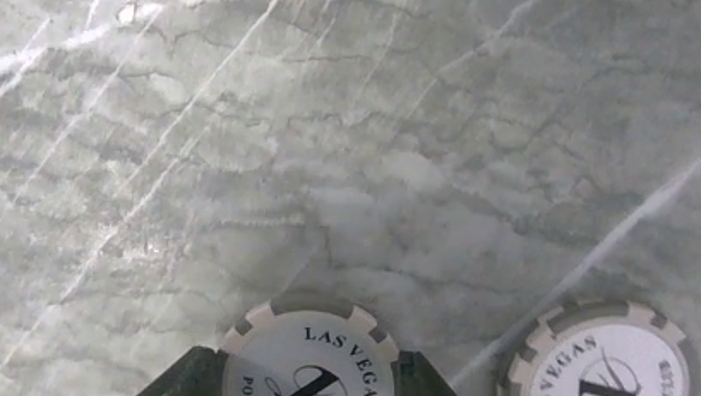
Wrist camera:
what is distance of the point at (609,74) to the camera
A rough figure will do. 6 in
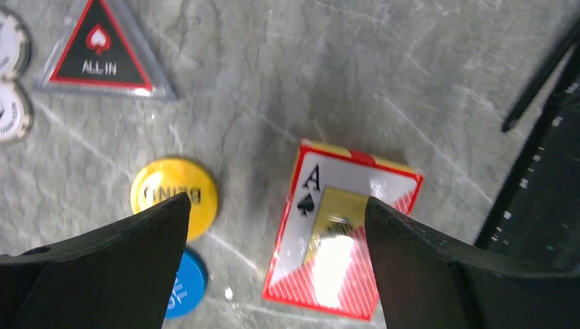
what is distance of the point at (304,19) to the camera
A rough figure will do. 6 in
